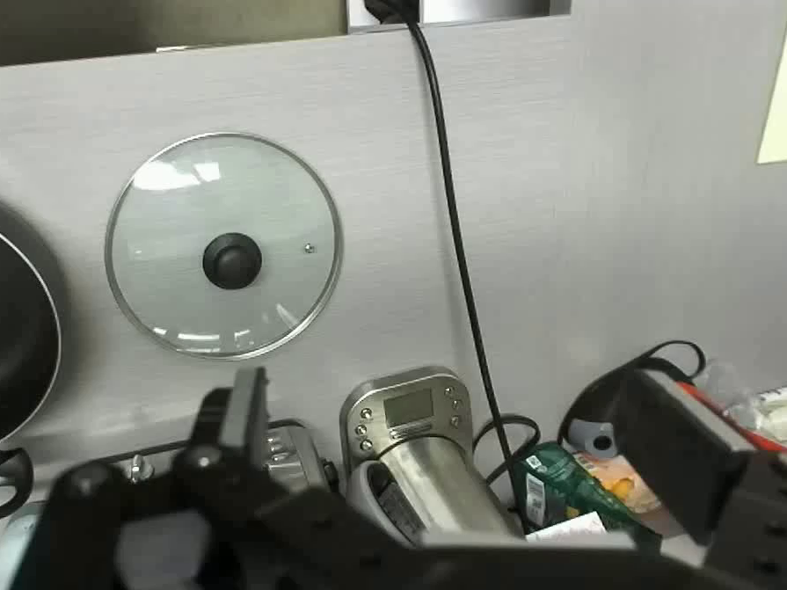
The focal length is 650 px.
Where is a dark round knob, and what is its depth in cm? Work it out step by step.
Position in the image: (233, 256)
Edges: (202, 261), (261, 261)
Size in the image = 261 - 202 = 59 px
Real size ~ 6.0 cm
Distance from the camera = focal length * real size / size in the image = 650 * 6.0 / 59 = 66.1 cm
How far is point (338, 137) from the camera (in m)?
0.656
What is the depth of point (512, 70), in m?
0.670
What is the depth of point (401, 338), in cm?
76.8
